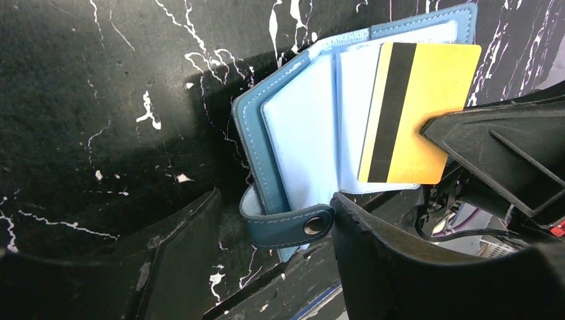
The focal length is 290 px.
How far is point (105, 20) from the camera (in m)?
0.095
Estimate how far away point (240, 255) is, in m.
0.178
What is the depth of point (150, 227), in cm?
9.7
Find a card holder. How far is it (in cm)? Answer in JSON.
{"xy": [299, 113], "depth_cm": 13.9}
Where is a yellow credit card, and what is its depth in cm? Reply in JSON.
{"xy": [424, 70], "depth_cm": 15.5}
